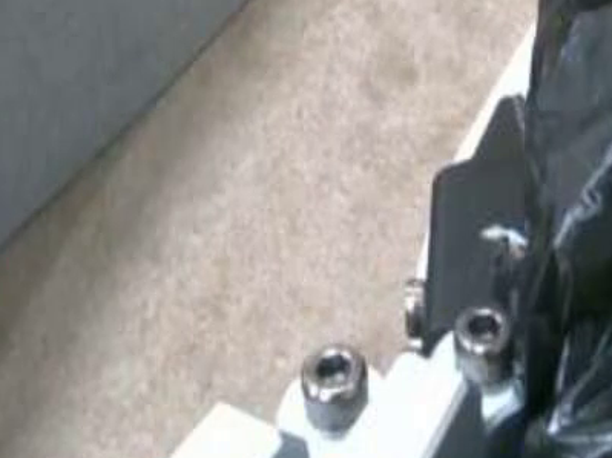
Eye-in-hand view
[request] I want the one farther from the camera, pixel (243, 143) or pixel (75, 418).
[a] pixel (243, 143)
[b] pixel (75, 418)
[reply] a
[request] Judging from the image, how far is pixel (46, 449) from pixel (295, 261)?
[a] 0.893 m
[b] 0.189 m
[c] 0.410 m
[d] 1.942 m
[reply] b
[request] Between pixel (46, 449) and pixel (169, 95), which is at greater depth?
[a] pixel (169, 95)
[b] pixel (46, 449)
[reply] a
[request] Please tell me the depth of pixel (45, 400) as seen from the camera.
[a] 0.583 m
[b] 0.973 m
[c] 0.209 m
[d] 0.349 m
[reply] a
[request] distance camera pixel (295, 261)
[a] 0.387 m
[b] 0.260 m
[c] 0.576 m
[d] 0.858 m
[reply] c
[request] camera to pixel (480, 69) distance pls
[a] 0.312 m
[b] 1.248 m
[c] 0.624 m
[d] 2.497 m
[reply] c
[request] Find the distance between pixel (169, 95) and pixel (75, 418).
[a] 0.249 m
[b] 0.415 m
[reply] a
